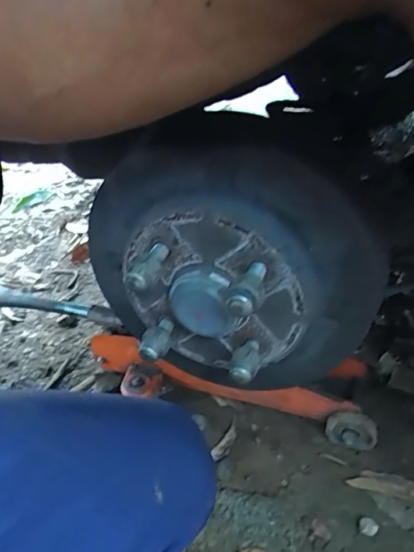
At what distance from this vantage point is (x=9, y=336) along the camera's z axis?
3.398 ft

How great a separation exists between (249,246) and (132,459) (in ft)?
0.566

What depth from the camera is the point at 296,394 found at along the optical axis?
0.638 meters

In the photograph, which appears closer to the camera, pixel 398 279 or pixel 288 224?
pixel 288 224

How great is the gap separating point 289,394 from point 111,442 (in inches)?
14.93

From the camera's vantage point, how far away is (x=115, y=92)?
0.201 m

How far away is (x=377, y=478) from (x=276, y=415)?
167 mm

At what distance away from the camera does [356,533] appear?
0.527 meters

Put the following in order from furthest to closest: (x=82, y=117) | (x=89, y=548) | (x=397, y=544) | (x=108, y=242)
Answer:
(x=397, y=544) → (x=108, y=242) → (x=89, y=548) → (x=82, y=117)

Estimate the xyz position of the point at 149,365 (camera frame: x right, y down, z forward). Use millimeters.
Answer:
(-95, 148, 733)

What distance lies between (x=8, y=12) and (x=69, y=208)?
167.4cm

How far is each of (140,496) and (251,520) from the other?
0.281 metres

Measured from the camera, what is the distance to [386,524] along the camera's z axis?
0.531m

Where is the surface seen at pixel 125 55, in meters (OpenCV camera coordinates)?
(-0.033, -0.090, 0.188)

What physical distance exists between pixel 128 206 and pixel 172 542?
9.59 inches

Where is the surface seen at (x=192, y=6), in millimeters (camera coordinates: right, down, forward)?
(-6, -102, 175)

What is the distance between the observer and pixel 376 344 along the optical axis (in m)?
0.768

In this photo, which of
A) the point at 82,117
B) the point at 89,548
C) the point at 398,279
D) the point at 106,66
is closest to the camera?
the point at 106,66

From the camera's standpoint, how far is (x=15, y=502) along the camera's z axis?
0.296 meters

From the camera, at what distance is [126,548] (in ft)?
0.971

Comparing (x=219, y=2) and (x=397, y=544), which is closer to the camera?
(x=219, y=2)

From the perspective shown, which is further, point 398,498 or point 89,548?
point 398,498

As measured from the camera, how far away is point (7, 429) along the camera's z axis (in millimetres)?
320
